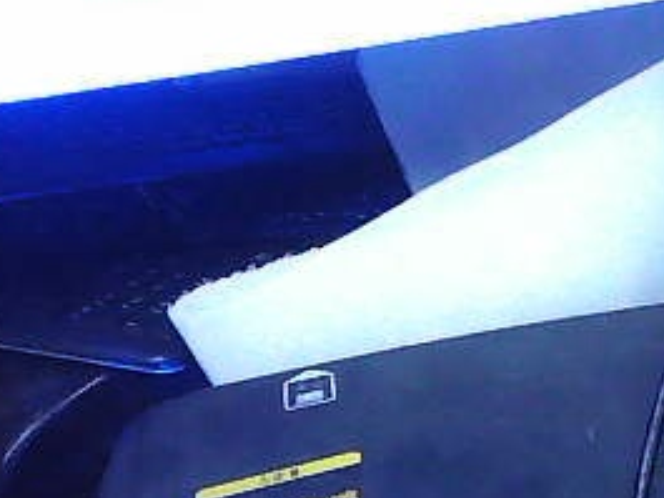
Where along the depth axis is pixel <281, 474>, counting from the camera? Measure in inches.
Around 18.3 inches.
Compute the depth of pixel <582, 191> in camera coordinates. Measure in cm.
Around 50.5 centimetres.
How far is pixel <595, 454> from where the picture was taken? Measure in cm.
Around 45.0 centimetres.
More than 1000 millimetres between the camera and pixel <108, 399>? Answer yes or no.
No.
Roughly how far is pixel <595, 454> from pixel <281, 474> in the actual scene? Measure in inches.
Around 4.9 inches.
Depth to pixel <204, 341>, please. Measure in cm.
Around 52.2 centimetres.
